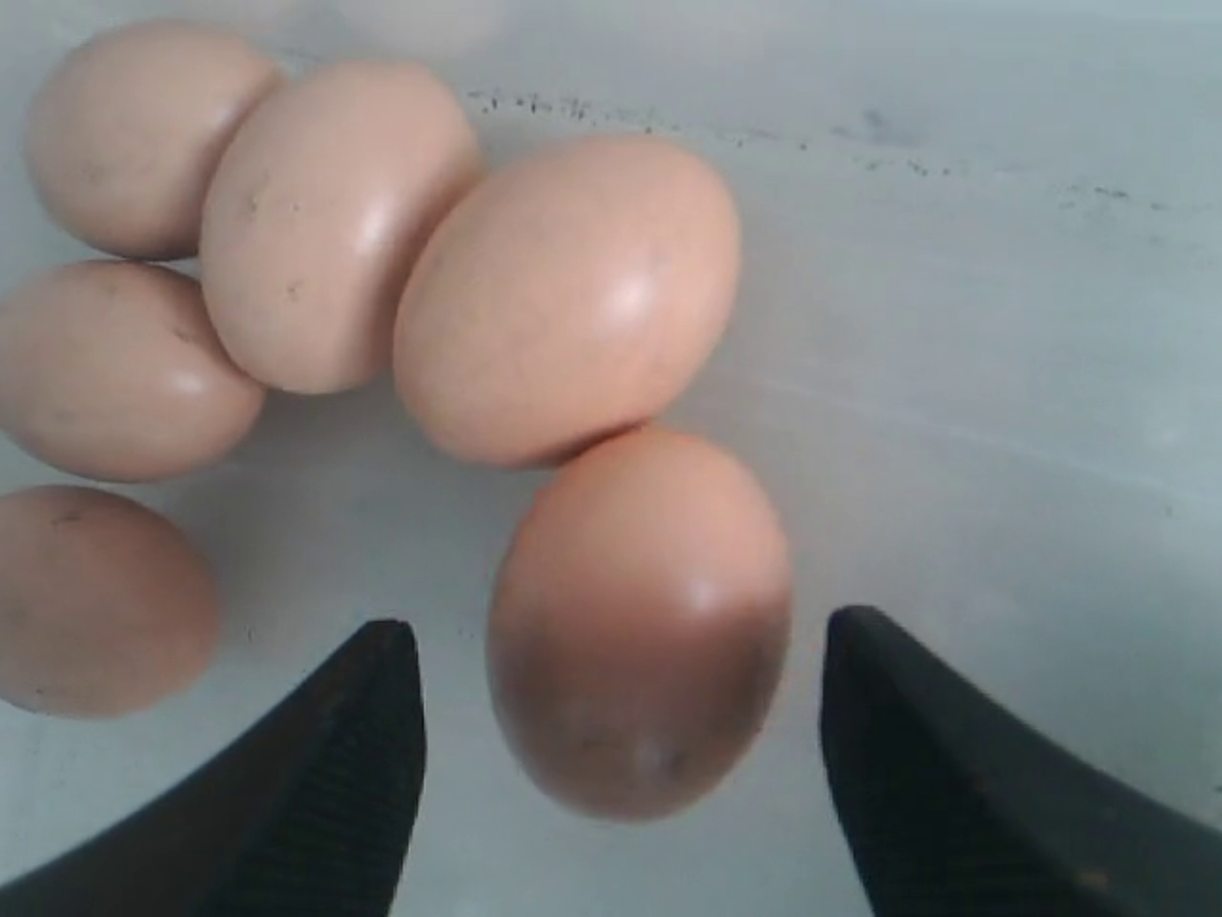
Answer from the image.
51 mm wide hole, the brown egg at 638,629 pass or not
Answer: yes
